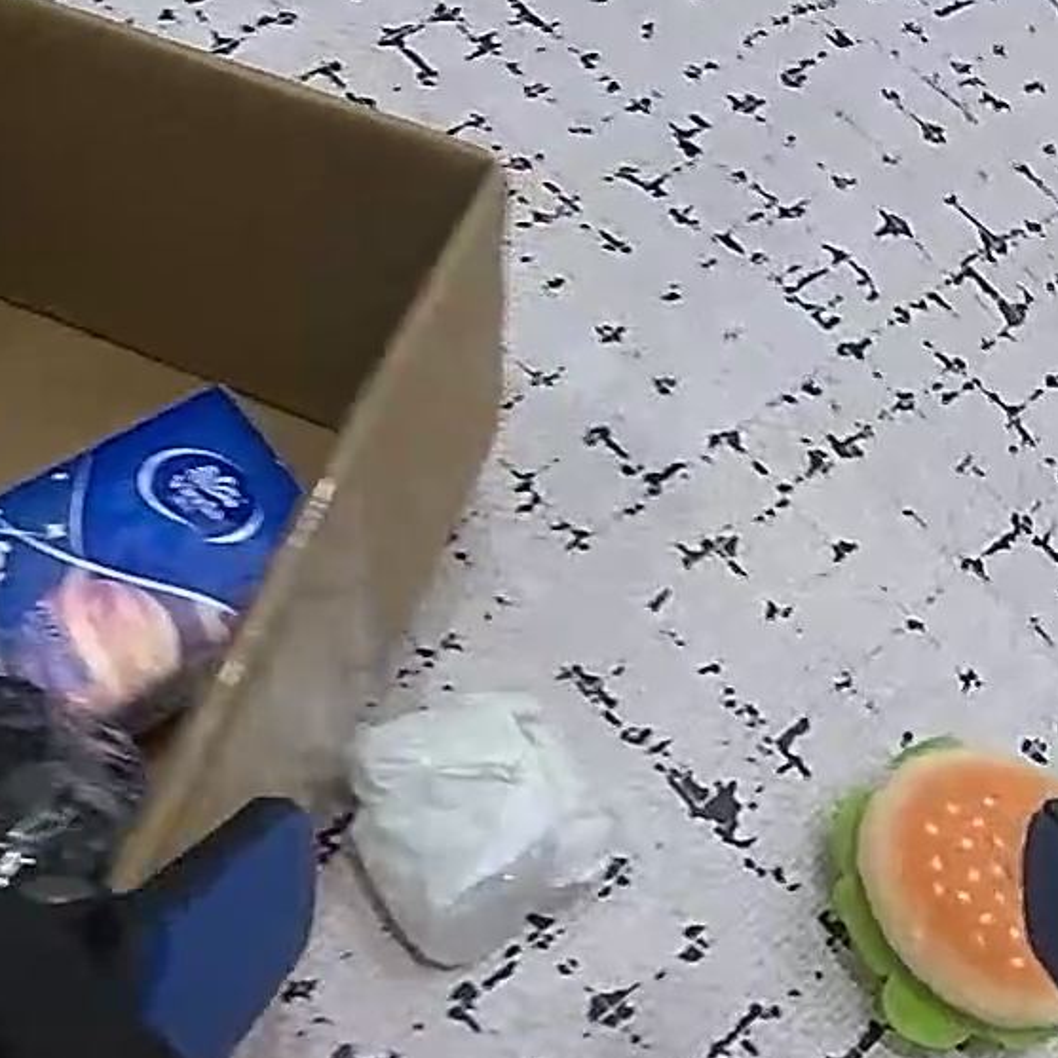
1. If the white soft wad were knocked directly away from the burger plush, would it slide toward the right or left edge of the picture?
Left.
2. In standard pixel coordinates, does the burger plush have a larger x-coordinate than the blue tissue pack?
Yes.
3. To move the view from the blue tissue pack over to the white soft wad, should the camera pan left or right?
Right.
